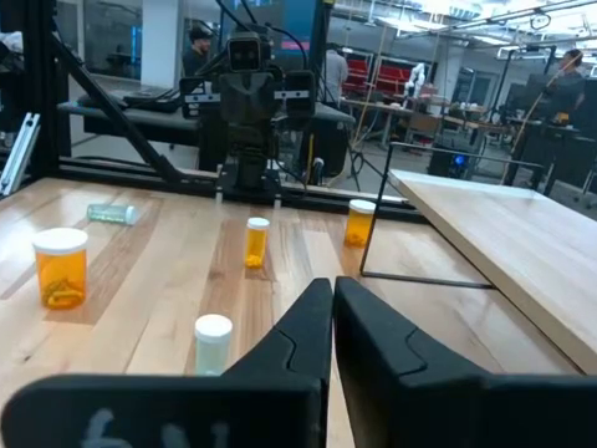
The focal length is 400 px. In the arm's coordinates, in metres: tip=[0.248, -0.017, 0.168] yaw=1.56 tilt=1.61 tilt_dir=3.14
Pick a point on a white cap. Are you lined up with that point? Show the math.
White cap: at (56, 242)
Going straight down, the gripper lands: below the image
Error right in the image ~ -0.212 m
Error up in the image ~ 0.237 m
Image right, in the arm's axes = (cos(yaw), sin(yaw)) = (cos(1.56), sin(1.56)) = (0.011, 1.000)
Image up, in the arm's axes = (-sin(yaw), cos(yaw)) = (-1.000, 0.011)
Move = error right * image right + error up * image up = -0.212 * (0.011, 1.000) + 0.237 * (-1.000, 0.011) = (-0.239, -0.209) m
Goal = tip + move = (0.248, -0.017) + (-0.239, -0.209) = (0.009, -0.226) m
Distance to move = sqrt((-0.239)**2 + (-0.209)**2) = 0.317 m
Lined up (within 0.02 m)? 0.317 >= 0.02, so no
